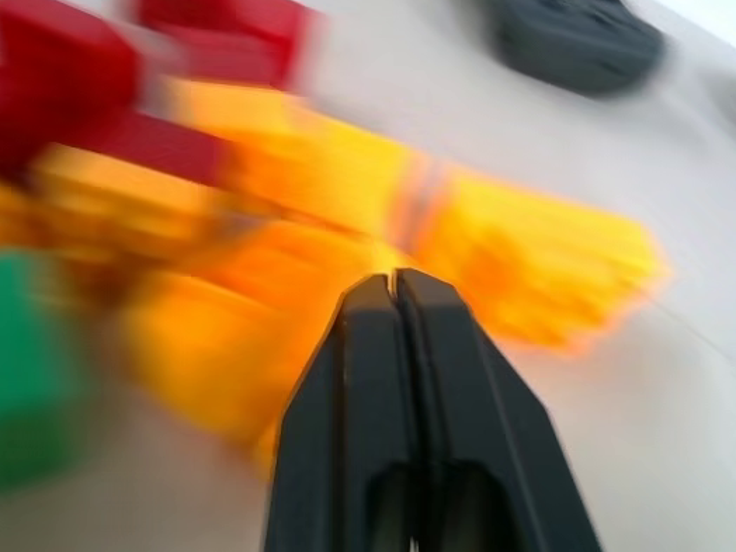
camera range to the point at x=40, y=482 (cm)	11.2
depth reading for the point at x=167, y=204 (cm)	12.3
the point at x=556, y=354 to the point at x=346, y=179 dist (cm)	9.1
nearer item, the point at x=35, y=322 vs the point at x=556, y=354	point at x=35, y=322
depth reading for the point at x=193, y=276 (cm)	12.7
